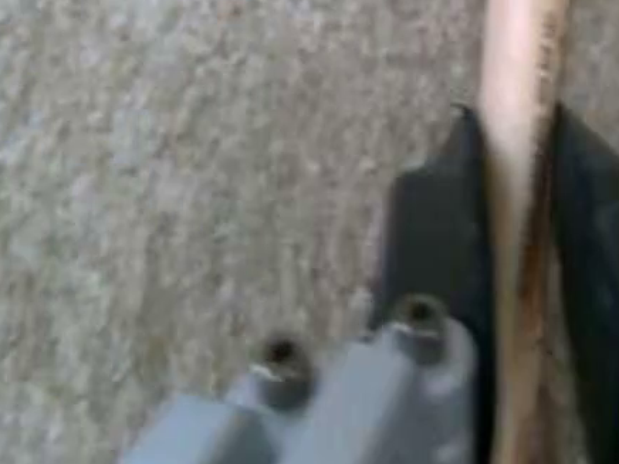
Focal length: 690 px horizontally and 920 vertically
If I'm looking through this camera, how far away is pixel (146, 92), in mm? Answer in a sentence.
The distance from the camera to pixel (146, 92) is 136 mm.

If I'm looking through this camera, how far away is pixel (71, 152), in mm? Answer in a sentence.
The distance from the camera to pixel (71, 152) is 139 mm.

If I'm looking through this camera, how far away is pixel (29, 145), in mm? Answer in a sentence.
The distance from the camera to pixel (29, 145) is 141 mm.

